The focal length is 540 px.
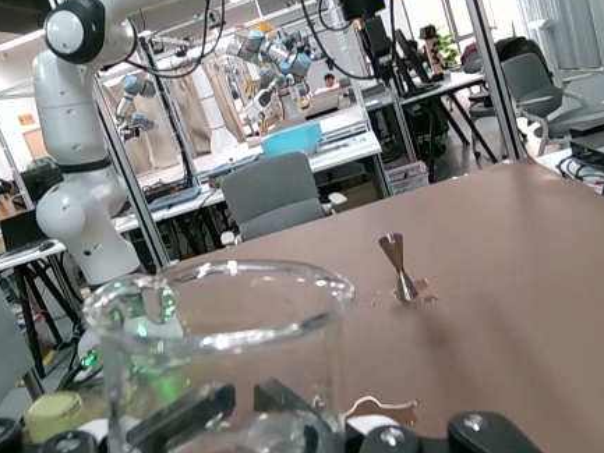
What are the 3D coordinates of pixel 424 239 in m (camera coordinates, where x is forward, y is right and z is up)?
(1.267, 0.283, -0.027)

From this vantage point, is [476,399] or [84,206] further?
[84,206]

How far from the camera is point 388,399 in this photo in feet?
2.475

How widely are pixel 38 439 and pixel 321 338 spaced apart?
49.8 cm

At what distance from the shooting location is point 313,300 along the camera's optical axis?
0.126 m

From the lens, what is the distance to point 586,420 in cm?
60.8

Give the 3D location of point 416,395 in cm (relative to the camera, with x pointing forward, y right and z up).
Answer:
(74.5, 15.3, -22.6)

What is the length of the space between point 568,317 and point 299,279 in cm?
77.8

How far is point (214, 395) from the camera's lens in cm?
9.4

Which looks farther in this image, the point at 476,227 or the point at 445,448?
the point at 476,227

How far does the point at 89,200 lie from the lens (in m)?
0.993

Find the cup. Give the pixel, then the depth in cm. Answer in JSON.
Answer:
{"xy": [219, 340], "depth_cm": 9.2}

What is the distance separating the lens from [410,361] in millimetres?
824

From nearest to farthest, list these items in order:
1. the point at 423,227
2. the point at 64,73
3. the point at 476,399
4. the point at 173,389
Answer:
the point at 173,389 < the point at 476,399 < the point at 64,73 < the point at 423,227

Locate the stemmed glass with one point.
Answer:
[223,393]

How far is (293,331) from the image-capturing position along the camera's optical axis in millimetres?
97

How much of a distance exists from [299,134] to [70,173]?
7.278ft

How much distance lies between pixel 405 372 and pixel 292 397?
739 mm

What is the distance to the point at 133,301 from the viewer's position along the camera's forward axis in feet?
0.392
